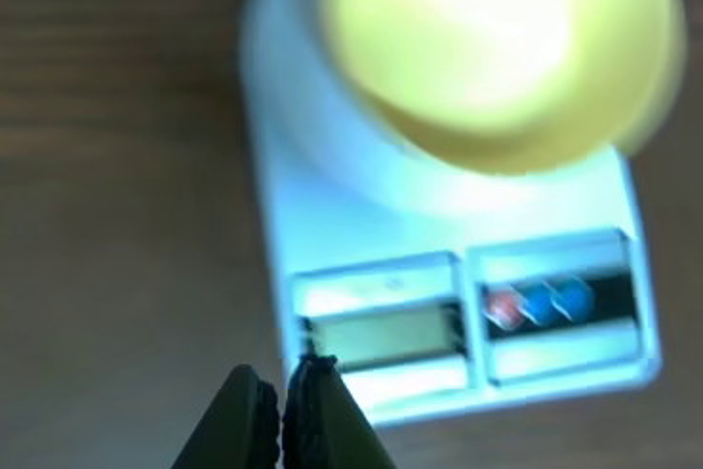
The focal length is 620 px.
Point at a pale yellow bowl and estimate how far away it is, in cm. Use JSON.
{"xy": [503, 8], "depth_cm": 24.9}
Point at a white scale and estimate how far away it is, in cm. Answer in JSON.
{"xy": [479, 307], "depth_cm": 24.9}
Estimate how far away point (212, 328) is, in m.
0.259
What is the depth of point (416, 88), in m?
0.242
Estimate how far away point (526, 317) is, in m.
0.250
